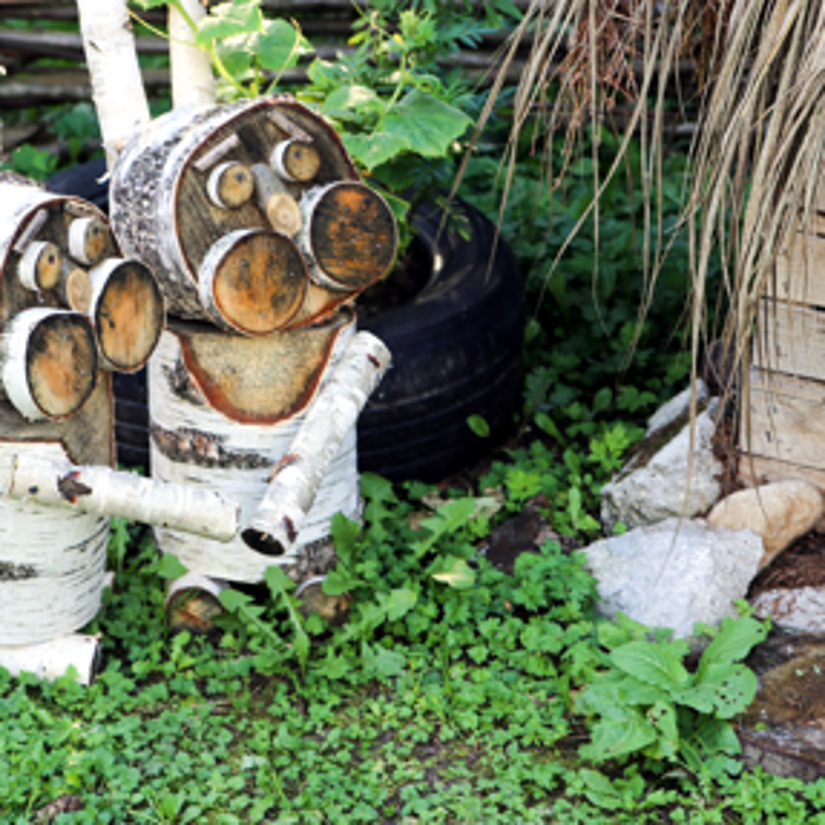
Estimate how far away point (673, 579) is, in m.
2.826
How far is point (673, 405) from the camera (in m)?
3.242
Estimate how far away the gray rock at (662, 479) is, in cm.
303.9
